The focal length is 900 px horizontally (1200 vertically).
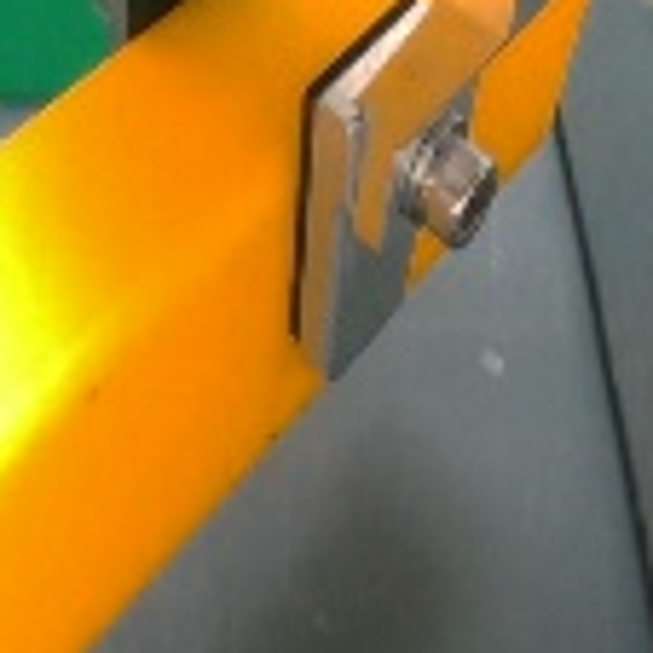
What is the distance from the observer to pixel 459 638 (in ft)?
0.79

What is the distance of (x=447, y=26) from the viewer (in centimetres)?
12.7

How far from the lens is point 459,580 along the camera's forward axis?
0.817 feet

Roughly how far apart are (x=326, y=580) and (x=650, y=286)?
119 millimetres

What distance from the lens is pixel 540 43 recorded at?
0.632 feet

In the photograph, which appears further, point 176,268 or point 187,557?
point 187,557

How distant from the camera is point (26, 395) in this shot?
113mm

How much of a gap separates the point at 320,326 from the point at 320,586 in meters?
0.11

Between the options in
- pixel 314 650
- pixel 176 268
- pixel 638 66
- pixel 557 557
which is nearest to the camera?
pixel 176 268

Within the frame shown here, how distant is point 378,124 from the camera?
0.407 ft

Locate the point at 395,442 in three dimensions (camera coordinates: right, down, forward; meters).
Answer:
(0.020, 0.026, 0.268)

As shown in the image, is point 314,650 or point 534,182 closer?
point 314,650

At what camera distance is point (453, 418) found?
27.5 centimetres

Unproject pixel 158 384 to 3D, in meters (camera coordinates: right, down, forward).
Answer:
(-0.025, 0.006, 0.131)

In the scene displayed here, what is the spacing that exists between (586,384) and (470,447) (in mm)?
42

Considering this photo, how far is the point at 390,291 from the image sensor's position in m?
0.16

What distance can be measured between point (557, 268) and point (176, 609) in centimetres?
15.3

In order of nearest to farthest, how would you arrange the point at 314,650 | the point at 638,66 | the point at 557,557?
the point at 314,650 < the point at 557,557 < the point at 638,66

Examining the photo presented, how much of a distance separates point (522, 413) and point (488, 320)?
0.03 m

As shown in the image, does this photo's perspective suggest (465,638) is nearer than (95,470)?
No

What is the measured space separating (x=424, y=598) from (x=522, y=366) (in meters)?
0.07

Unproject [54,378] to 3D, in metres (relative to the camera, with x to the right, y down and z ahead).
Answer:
(-0.036, 0.005, 0.115)

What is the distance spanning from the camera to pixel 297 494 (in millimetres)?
256
